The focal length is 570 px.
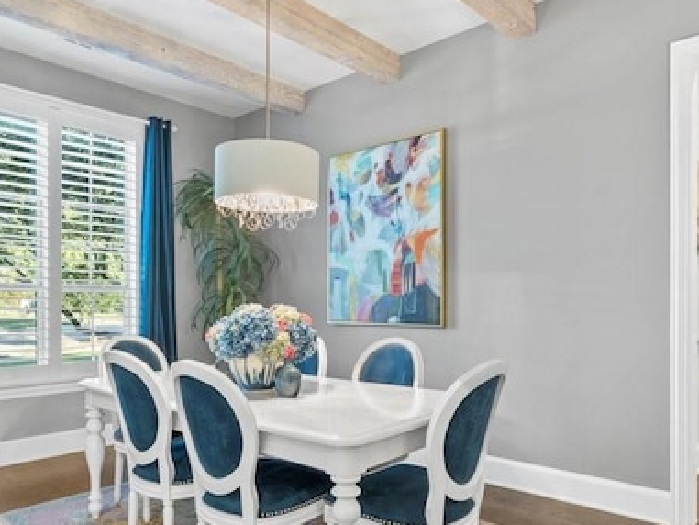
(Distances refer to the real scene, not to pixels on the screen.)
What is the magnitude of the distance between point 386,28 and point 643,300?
232 centimetres

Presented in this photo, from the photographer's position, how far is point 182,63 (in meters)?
4.03

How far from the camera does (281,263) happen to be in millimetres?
5103

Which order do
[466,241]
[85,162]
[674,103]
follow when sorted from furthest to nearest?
[85,162]
[466,241]
[674,103]

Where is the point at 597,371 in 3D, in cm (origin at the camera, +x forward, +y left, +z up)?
(320, -140, -62)

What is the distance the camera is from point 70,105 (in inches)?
171

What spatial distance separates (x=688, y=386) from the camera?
9.56ft

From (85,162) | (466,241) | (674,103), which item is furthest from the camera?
(85,162)

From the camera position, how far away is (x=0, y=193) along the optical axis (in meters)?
3.95

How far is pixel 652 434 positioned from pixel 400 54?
297cm

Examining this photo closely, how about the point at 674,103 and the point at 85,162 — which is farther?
the point at 85,162

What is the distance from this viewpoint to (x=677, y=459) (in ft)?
9.42

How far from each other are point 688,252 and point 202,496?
267 cm

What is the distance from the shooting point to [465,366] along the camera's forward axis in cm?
375

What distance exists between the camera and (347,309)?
4422 millimetres

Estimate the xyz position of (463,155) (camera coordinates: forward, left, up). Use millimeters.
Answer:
(3844, -752, 700)

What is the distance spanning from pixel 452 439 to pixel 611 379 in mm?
1694

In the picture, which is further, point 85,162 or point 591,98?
point 85,162

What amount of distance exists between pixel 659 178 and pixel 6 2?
11.9 feet

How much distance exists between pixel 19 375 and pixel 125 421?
6.73ft

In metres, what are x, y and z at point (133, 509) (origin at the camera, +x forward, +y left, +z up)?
(2.52, 1.00, -1.14)

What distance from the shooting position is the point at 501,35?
371 centimetres
